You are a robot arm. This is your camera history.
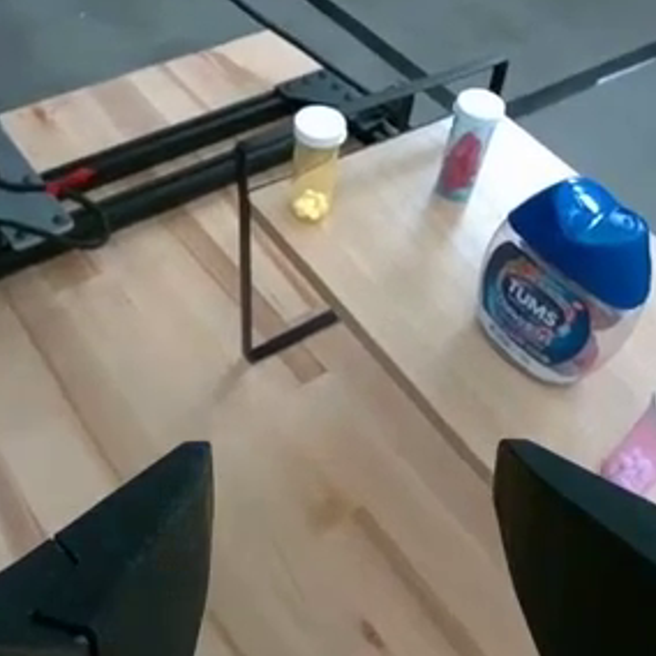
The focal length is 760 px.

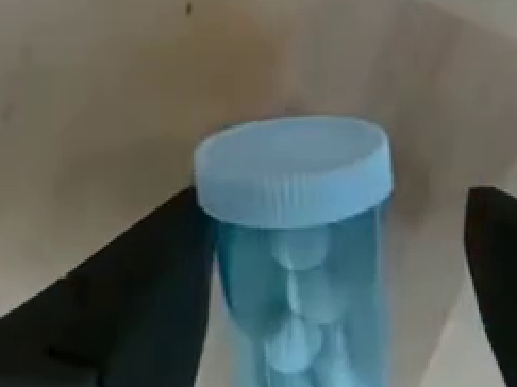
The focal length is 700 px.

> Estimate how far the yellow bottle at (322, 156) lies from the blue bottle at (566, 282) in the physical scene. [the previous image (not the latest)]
~14.4 cm
